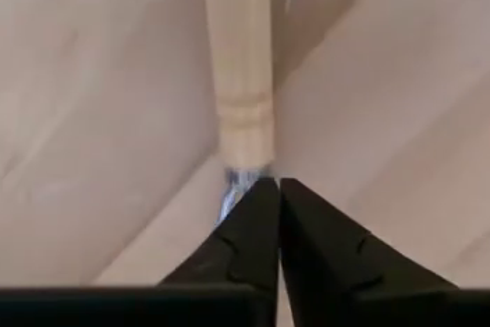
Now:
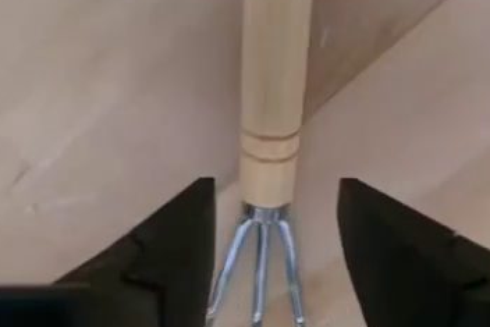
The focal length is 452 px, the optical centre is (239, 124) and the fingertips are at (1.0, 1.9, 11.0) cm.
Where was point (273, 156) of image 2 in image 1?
[249, 121]
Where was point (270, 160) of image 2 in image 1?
[247, 125]
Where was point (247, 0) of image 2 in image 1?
out of view
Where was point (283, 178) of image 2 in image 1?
[262, 139]
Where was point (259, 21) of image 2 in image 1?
out of view
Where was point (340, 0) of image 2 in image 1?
out of view
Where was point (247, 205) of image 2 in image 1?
[229, 171]
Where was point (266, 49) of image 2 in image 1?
[227, 12]
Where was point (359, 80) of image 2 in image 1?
[328, 39]
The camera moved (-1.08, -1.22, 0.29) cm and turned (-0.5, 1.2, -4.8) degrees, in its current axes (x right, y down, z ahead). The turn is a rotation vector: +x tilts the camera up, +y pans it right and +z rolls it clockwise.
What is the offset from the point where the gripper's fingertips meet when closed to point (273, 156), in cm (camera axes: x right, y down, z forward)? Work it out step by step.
Match in image 1: (249, 121)
Lens distortion: small
With the camera's turn undone = (249, 121) rotated by (0.5, -1.2, 4.8) degrees = (240, 118)
Parallax in y = 118 - 156 = -38 px
Pixels from centre = 118 - 124 = -6 px
Depth = (focal length · move down - pixels from centre · move ahead) / parallax = (452 · (-1.22) - (-6) · 0.29) / (-38) = (-551.44 - (-1.74)) / (-38) = -549.7 / (-38) = 14.5 cm
Right of the camera = (x - centre x) · depth / focal length = (273 - 239) · 14.5 / 452 = 1.1 cm
Down from the camera = (y - centre y) · depth / focal length = (156 - 124) · 14.5 / 452 = 1.0 cm
From the fingertips = (right, down, depth) - fingertips = (1.1, 1.0, 14.5) - (1.0, 1.9, 11.0) = (0.1, -0.9, 3.5) cm
Would the fingertips close on that exact spot? no
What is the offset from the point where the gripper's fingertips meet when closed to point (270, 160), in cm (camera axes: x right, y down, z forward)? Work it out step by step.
Match in image 1: (247, 125)
Lens distortion: small
With the camera's turn undone = (247, 125) rotated by (0.5, -1.2, 4.8) degrees = (238, 121)
Parallax in y = 121 - 160 = -39 px
Pixels from centre = 121 - 124 = -3 px
Depth = (focal length · move down - pixels from centre · move ahead) / parallax = (452 · (-1.22) - (-3) · 0.29) / (-39) = (-551.44 - (-0.87)) / (-39) = -550.57 / (-39) = 14.1 cm
Right of the camera = (x - centre x) · depth / focal length = (270 - 239) · 14.1 / 452 = 1.0 cm
Down from the camera = (y - centre y) · depth / focal length = (160 - 124) · 14.1 / 452 = 1.1 cm
From the fingertips = (right, down, depth) - fingertips = (1.0, 1.1, 14.1) - (1.0, 1.9, 11.0) = (0.0, -0.8, 3.1) cm
Would the fingertips close on that exact spot? no
